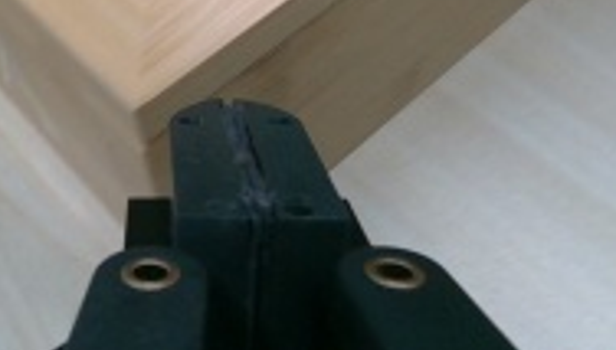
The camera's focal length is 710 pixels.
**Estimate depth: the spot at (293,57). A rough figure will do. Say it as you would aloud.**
fourteen centimetres

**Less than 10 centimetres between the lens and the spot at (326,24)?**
no

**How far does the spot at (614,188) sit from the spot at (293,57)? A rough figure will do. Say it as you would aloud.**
eleven centimetres

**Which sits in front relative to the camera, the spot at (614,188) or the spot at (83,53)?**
the spot at (83,53)

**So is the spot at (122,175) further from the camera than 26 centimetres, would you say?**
no

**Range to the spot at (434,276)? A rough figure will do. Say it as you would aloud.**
seven centimetres

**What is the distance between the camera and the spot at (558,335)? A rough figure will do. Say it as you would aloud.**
nineteen centimetres

